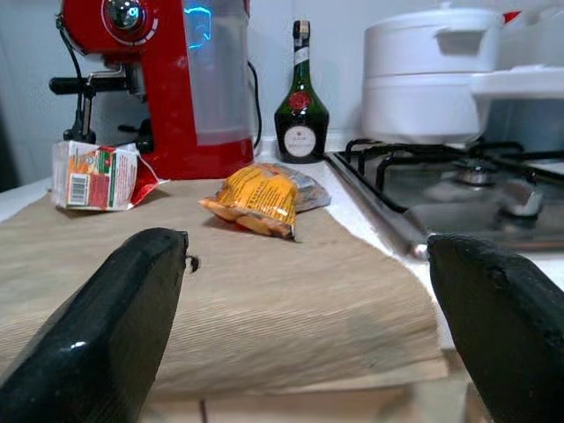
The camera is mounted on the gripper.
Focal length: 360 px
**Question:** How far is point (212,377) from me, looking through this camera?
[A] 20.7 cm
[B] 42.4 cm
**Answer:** A

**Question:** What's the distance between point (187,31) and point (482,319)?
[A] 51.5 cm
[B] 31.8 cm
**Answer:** A

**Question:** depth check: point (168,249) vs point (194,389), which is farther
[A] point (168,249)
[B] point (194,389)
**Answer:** B

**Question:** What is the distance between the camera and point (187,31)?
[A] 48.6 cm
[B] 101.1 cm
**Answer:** A

